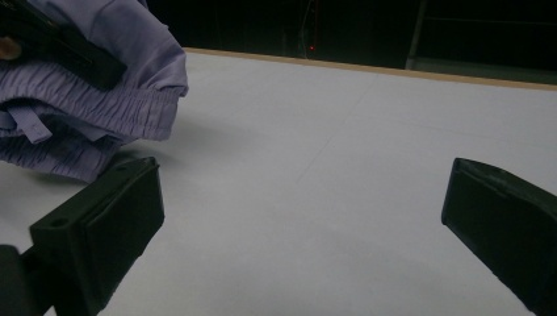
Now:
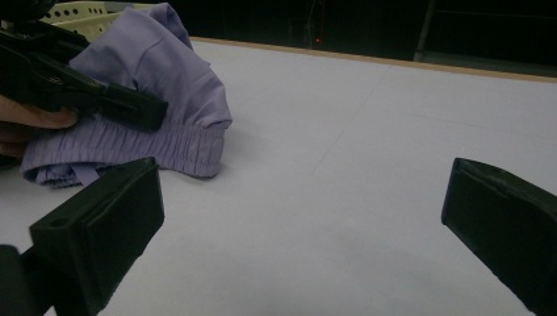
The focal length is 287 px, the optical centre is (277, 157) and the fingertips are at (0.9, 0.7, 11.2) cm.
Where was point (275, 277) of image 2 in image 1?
[260, 282]
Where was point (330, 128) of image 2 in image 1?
[318, 136]
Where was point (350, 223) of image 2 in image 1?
[339, 227]
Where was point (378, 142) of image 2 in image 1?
[365, 149]
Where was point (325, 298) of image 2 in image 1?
[310, 302]
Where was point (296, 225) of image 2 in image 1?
[284, 230]
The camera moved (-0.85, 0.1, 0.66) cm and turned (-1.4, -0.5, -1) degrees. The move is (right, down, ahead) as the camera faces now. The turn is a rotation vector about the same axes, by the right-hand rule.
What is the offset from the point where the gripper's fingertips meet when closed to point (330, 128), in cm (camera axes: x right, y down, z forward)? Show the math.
In image 1: (318, 136)
Lens distortion: small
With the camera's turn undone = (318, 136) rotated by (1.4, 0.5, 1) degrees = (321, 130)
Shift in x = 321 - 330 = -9 px, too small to triangulate
Depth ≈ 27.0 cm
Right of the camera = (x - centre x) · depth / focal length = (330 - 277) · 27.0 / 287 = 5.0 cm
Down from the camera = (y - centre y) · depth / focal length = (128 - 157) · 27.0 / 287 = -2.7 cm
From the fingertips = (right, down, depth) - fingertips = (5.0, -2.7, 27.0) - (0.9, 0.7, 11.2) = (4.1, -3.4, 15.8) cm
Between the fingers? no
